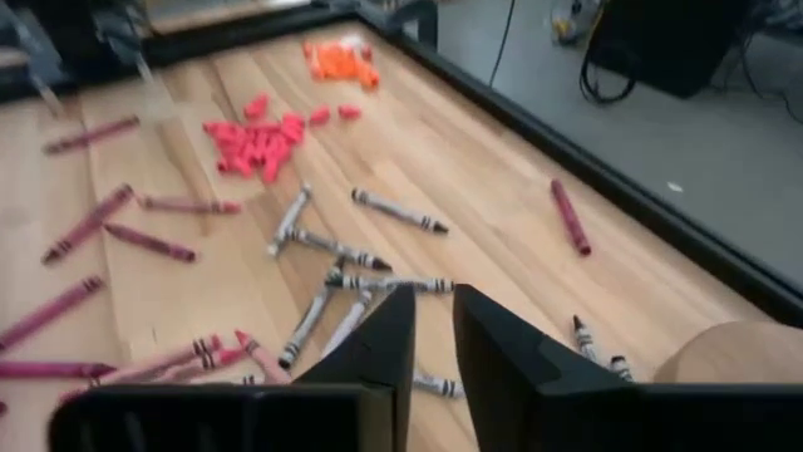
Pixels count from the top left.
How deep is the red crayon @ column 558, row 192 relative to the fingertips, in the gripper's pointing direction, in millimeters? -> 250 mm.
What's the spacing between the jaw tips and the grey crayon @ column 364, row 199, in millimeters? -> 253 mm.
left or right of the gripper, the red crayon @ column 558, row 192? -> Right.
Project the fingertip-to-maroon crayon @ column 121, row 195 vector onto the approach axis: how long is it, in millimeters? -> 251 mm.
Do I correct left or right to get aligned with the maroon crayon @ column 121, row 195? -> Left.
